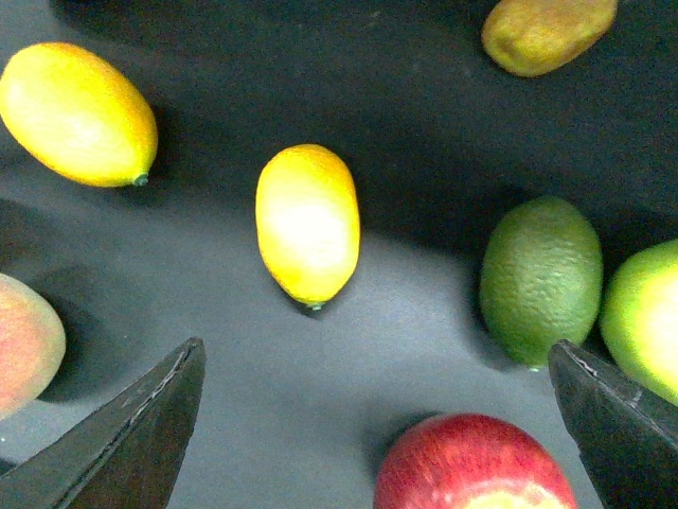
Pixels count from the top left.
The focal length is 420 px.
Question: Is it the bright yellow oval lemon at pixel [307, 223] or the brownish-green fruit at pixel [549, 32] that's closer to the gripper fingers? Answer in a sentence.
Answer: My pick is the bright yellow oval lemon.

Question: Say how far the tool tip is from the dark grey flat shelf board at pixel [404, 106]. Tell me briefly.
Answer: My estimate: 0.209 meters.

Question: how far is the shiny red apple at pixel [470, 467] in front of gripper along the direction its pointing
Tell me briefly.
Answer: Estimated 0.028 meters.

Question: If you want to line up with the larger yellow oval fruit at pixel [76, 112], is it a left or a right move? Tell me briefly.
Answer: Confirmed: left.

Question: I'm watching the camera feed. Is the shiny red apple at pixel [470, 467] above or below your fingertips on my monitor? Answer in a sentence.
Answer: In the shot, the shiny red apple at pixel [470, 467] is below the fingertips.

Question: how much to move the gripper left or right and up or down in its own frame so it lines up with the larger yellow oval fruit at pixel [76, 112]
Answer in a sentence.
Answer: You'd move 0.138 meters left and 0.029 meters up.

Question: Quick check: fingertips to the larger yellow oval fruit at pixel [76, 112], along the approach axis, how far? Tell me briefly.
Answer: About 0.140 meters along the axis.

